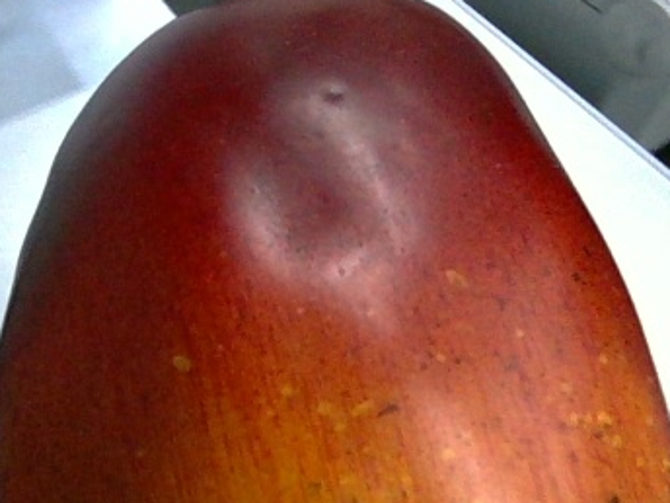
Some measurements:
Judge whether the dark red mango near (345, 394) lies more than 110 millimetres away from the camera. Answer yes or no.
No

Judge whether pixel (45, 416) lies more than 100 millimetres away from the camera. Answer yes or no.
No

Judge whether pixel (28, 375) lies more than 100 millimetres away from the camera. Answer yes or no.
No

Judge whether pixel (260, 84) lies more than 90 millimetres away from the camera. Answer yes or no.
No

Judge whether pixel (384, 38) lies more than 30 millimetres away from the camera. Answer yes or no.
Yes

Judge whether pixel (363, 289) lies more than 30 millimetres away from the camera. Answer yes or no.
Yes

